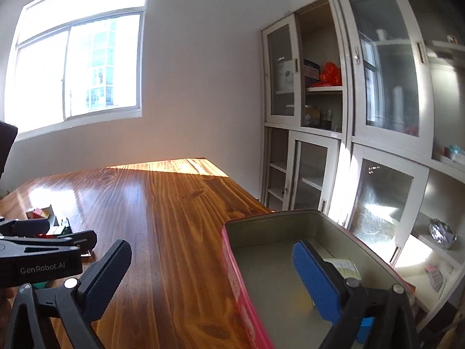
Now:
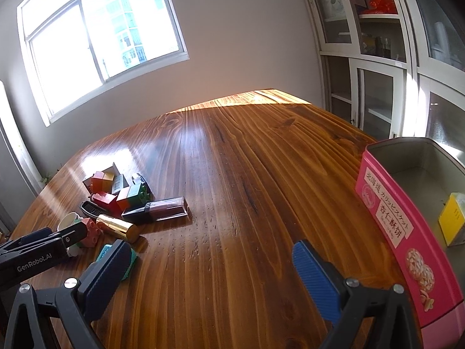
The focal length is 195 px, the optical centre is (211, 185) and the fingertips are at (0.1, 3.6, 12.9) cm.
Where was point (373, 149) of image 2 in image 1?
[239, 223]
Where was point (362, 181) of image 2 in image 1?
[222, 248]
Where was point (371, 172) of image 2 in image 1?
[224, 242]
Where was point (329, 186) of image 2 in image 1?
[199, 250]
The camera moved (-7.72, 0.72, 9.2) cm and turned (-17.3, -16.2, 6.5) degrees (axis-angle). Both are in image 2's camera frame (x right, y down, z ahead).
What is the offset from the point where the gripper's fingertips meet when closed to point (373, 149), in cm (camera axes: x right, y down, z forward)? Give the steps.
Match in image 1: (239, 223)
Lens distortion: too large to triangulate
Depth ≈ 16.5 cm
Right of the camera ≈ 19.0 cm
Down from the camera ≈ -4.3 cm
From the fingertips = (right, down, depth) − fingertips = (19.0, -4.3, 16.5) − (0.1, 3.6, 12.9) = (18.9, -7.9, 3.6) cm
Between the fingers? no
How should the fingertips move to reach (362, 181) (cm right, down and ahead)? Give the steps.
Match in image 1: (222, 248)
Lens distortion: too large to triangulate
Depth ≈ 17.5 cm
Right of the camera ≈ 17.5 cm
Down from the camera ≈ -0.6 cm
From the fingertips = (right, down, depth) − fingertips = (17.5, -0.6, 17.5) − (0.1, 3.6, 12.9) = (17.4, -4.2, 4.6) cm
Between the fingers? no
